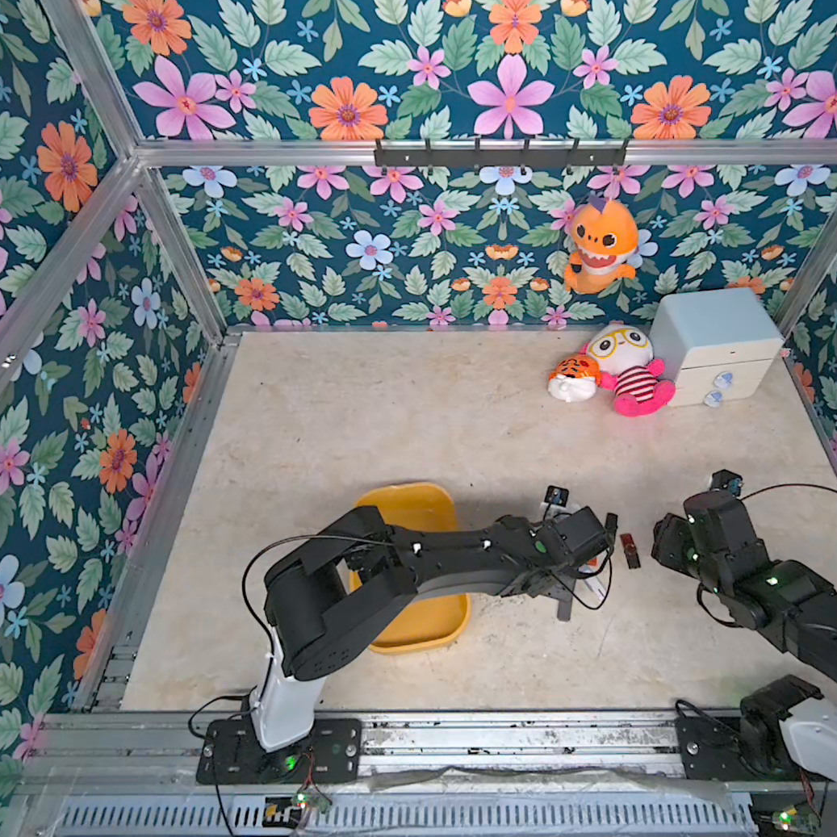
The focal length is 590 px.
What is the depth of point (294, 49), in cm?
84.5
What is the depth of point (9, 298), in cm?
72.8
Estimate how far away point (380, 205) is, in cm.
104.8
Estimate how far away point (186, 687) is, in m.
0.808
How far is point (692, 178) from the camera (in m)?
1.010
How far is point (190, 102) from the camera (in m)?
0.904
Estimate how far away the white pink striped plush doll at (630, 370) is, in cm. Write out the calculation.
Opposite edges: (605, 325), (655, 416)
Actual size ≈ 19.3 cm
Apparent size = √((655 − 605)² + (416 − 325)²) = 104 px
Depth = focal length × actual size / apparent size = 590 × 19.3 / 104 = 109.5 cm
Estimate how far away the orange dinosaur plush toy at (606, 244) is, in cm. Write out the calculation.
Opposite edges: (574, 244), (638, 244)
Actual size ≈ 10.5 cm
Apparent size = 638 − 574 = 64 px
Depth = focal length × actual size / apparent size = 590 × 10.5 / 64 = 96.8 cm
